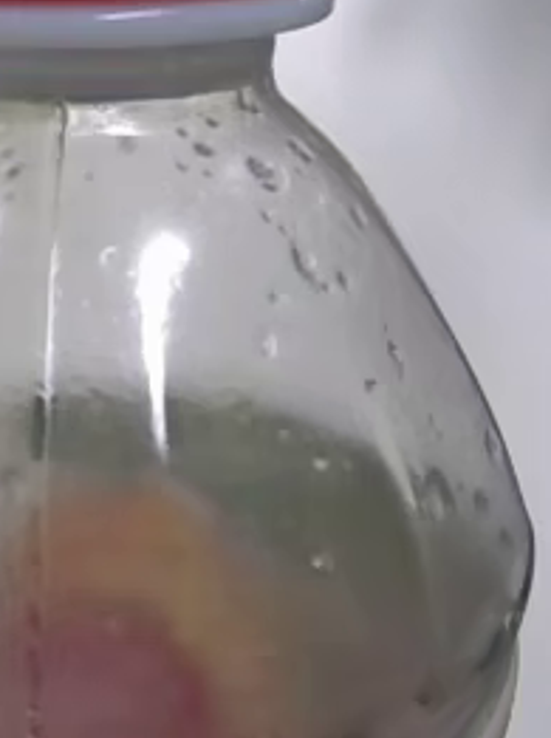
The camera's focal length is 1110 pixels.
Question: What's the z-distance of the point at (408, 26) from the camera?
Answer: I'd say 0.677 m.

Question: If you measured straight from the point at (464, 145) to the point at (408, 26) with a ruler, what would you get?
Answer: Close to 0.090 m.

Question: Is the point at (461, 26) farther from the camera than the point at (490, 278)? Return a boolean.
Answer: True

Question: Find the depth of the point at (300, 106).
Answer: 0.598 m, roughly.

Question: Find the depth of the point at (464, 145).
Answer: Looks like 0.641 m.

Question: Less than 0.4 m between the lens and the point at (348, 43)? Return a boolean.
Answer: False

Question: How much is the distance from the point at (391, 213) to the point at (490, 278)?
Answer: About 0.061 m apart.

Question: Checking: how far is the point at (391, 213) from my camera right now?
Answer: I'd estimate 0.586 m.

